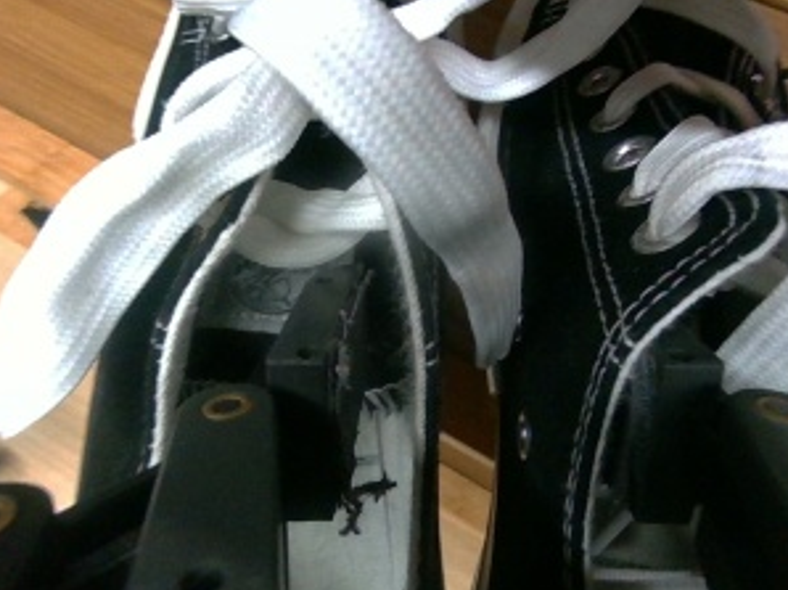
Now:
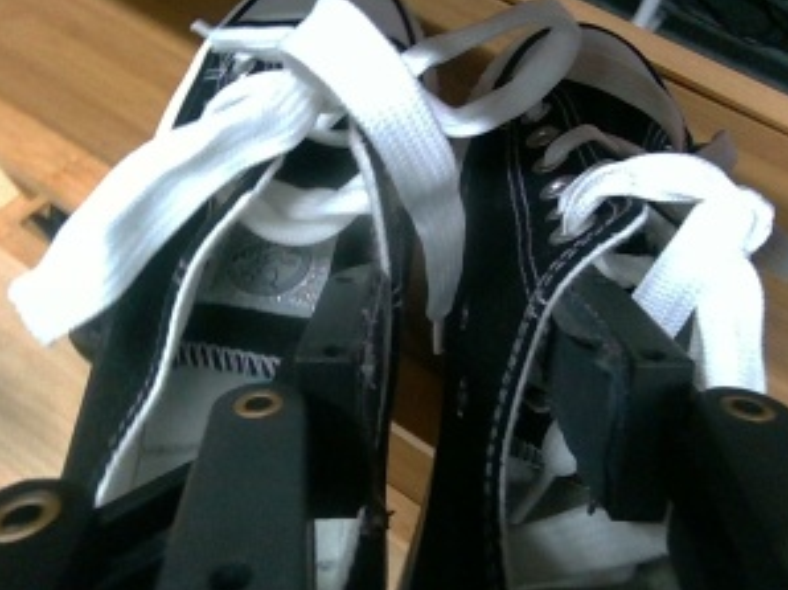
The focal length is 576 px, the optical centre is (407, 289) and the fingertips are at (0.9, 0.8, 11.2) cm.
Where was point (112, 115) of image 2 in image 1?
[91, 92]
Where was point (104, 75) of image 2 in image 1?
[77, 46]
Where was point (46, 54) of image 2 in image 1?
[9, 26]
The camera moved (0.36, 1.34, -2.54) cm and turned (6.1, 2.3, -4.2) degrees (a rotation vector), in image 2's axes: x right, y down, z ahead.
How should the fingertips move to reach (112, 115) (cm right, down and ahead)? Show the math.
Same point in image 1: (91, 92)
Lens distortion: small
With the camera's turn undone = (91, 92) rotated by (-6.1, -2.3, 4.2) degrees = (84, 132)
Parallax in x = 84 - 112 = -28 px
Pixels from centre = 84 - 407 = -323 px
Depth = (focal length · move right - pixels from centre · move ahead) / parallax = (576 · 0.36 - (-323) · (-2.54)) / (-28) = (207.36 - 820.42) / (-28) = -613.06 / (-28) = 21.9 cm
Right of the camera = (x - centre x) · depth / focal length = (112 - 407) · 21.9 / 576 = -11.2 cm
Down from the camera = (y - centre y) · depth / focal length = (115 - 289) · 21.9 / 576 = -6.6 cm
Offset = (right, down, depth) - fingertips = (-11.2, -6.6, 21.9) - (0.9, 0.8, 11.2) = (-12.1, -7.4, 10.7) cm
Would the fingertips close on that exact spot? no
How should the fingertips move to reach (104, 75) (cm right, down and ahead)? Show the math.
Same point in image 1: (77, 46)
Lens distortion: small
With the camera's turn undone = (77, 46) rotated by (-6.1, -2.3, 4.2) degrees = (76, 87)
Parallax in x = 76 - 104 = -28 px
Pixels from centre = 76 - 407 = -331 px
Depth = (focal length · move right - pixels from centre · move ahead) / parallax = (576 · 0.36 - (-331) · (-2.54)) / (-28) = (207.36 - 840.74) / (-28) = -633.38 / (-28) = 22.6 cm
Right of the camera ≈ -12.0 cm
Down from the camera ≈ -8.5 cm
Offset = (right, down, depth) - fingertips = (-12.0, -8.5, 22.6) - (0.9, 0.8, 11.2) = (-12.9, -9.3, 11.4) cm
Would the fingertips close on that exact spot? no
